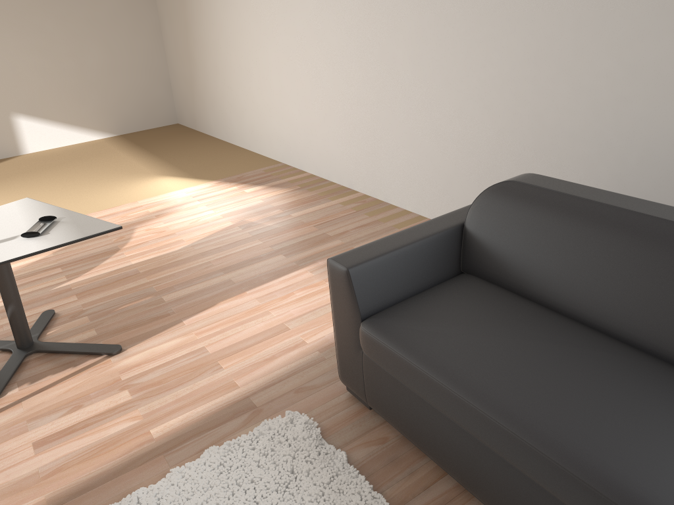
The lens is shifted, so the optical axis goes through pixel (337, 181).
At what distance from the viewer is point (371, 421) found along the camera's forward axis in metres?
2.35

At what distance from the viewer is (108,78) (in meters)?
7.94

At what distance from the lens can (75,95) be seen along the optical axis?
7.75 m

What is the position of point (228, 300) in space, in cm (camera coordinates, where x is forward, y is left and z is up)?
(340, 64, -70)

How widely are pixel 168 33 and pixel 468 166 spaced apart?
559cm

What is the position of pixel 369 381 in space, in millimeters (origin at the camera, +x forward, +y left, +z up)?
(2273, -128, -786)

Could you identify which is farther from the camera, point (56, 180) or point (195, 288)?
point (56, 180)

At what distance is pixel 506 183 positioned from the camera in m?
2.44

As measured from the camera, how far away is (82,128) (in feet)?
25.9

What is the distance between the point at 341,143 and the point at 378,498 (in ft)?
11.1

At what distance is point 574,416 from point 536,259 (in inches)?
27.4

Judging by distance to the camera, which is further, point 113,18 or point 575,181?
point 113,18

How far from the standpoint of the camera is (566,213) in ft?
7.12

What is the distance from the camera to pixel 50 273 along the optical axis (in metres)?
3.96

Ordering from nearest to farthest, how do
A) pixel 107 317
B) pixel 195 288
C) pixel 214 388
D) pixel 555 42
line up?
pixel 214 388 → pixel 555 42 → pixel 107 317 → pixel 195 288

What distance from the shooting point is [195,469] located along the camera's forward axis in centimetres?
214

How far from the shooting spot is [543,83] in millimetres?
3188

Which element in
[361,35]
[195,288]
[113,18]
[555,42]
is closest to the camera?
[555,42]

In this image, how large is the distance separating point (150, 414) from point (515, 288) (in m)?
1.63

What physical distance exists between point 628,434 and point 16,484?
7.05ft

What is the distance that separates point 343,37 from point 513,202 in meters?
2.66

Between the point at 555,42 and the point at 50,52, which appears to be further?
the point at 50,52

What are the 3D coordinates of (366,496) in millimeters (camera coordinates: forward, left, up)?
(1962, -99, -1068)
